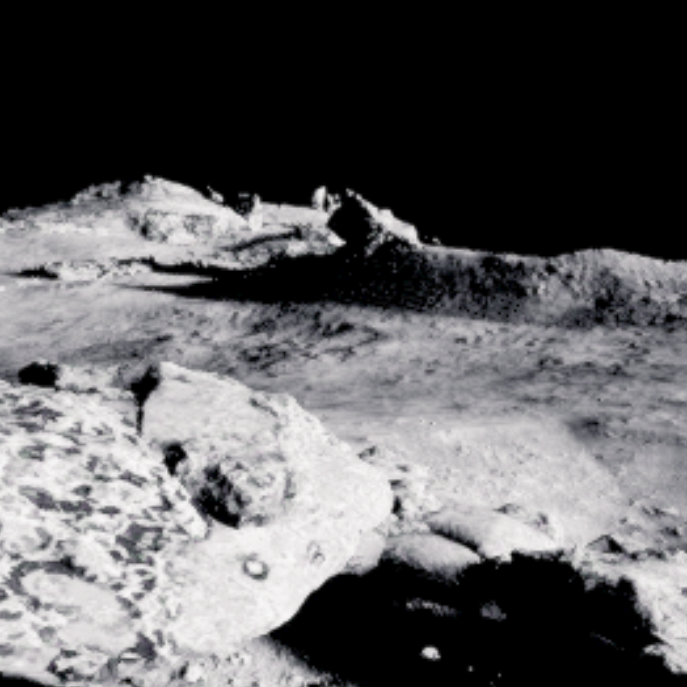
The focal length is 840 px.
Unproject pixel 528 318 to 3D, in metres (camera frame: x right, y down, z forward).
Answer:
(5.91, -0.79, 26.19)

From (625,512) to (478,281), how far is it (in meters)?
25.7

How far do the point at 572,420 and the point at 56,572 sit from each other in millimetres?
6887

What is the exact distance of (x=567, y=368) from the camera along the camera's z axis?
15.3m

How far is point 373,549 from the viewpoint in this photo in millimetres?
3600

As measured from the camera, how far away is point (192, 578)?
8.74 feet

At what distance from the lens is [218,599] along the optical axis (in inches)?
105

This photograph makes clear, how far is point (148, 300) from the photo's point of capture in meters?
35.9

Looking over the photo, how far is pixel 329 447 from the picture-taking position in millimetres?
4108

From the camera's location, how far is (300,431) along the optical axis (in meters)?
3.84

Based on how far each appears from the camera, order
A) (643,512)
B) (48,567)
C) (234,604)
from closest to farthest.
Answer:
(48,567)
(234,604)
(643,512)

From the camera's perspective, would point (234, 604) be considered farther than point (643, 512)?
No

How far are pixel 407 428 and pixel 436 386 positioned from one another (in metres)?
6.10

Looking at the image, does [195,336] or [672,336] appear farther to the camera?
[195,336]

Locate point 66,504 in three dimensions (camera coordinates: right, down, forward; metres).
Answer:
(-0.83, 0.49, 2.61)

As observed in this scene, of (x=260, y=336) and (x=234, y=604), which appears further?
(x=260, y=336)

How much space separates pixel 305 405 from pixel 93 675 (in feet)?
31.7

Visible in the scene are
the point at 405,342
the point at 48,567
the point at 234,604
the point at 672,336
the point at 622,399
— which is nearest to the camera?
the point at 48,567

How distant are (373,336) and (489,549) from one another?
22069mm

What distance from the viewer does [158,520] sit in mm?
2786

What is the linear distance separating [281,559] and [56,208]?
60492mm

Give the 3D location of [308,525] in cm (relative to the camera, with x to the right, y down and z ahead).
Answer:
(-13, 70, 327)

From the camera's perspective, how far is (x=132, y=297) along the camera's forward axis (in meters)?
36.4
